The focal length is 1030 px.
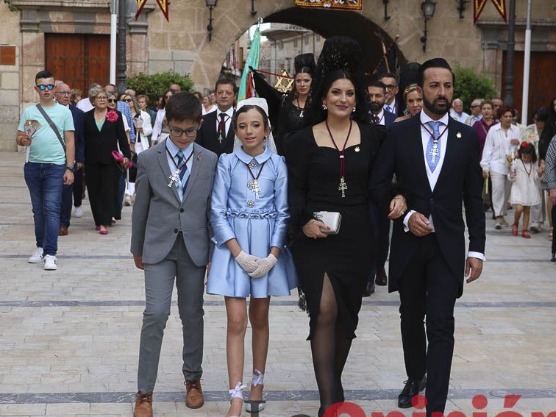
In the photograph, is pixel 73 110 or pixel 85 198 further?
pixel 85 198

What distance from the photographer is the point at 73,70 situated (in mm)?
25926

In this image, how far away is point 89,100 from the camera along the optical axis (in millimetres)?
14884

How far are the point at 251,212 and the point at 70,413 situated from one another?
1.48m

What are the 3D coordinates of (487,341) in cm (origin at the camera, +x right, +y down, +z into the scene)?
(155, 99, 763)

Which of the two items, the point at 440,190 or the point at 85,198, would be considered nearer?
the point at 440,190

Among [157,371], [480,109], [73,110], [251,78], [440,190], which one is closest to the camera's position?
[440,190]

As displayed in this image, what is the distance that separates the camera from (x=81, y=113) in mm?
13314

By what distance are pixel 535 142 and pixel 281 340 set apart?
25.3ft

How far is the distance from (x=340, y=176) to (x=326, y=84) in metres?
0.53

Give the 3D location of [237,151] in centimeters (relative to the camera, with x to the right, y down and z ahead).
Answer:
(-23, -31, 572)

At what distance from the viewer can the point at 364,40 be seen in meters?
29.6

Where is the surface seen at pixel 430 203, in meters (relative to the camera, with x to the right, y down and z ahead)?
(0.82, -0.03, 5.52)

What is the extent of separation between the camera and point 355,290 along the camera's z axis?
5520 millimetres

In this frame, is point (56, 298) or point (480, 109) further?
point (480, 109)

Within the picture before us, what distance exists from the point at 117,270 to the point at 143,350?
185 inches

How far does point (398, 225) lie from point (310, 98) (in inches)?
33.5

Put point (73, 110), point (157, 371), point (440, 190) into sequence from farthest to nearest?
point (73, 110) → point (157, 371) → point (440, 190)

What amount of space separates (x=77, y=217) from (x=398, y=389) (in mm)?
9311

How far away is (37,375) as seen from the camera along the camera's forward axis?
6496 mm

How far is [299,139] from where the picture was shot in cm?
559

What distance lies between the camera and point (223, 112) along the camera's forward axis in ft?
32.3

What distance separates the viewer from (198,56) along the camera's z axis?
26.1 m
